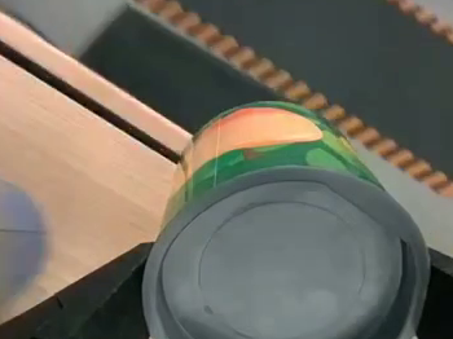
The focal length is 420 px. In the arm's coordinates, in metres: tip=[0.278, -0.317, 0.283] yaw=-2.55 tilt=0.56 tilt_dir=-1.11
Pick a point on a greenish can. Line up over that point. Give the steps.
Greenish can: at (286, 268)
Where the gripper would land: (293, 270)
Offset right in the picture ≈ -0.004 m
Offset up in the picture ≈ 0.000 m
Picture right, in the arm's axes = (cos(yaw), sin(yaw)) = (cos(-2.55), sin(-2.55)) = (-0.830, -0.558)
Picture up, in the arm's axes = (-sin(yaw), cos(yaw)) = (0.558, -0.830)
Move = offset right · picture right + offset up · picture up = -0.004 · (-0.830, -0.558) + 0.000 · (0.558, -0.830) = (0.003, 0.002) m
New position = tip + move = (0.278, -0.317) + (0.003, 0.002) = (0.281, -0.315) m
Length of the move = √(0.003² + 0.002²) = 0.004 m
Lined up to begin with (within 0.02 m)? 0.004 < 0.02, so yes
